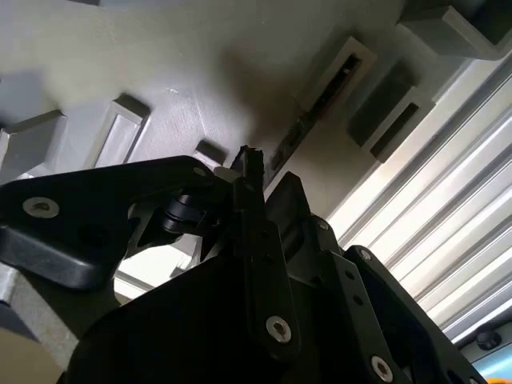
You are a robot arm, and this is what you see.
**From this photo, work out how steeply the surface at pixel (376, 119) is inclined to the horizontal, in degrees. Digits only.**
83

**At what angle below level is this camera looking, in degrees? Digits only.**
62

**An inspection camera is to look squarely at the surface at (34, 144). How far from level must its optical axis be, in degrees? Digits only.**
4

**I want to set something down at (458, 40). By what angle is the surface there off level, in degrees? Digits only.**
89

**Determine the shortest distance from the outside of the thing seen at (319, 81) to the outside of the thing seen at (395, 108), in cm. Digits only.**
1.9

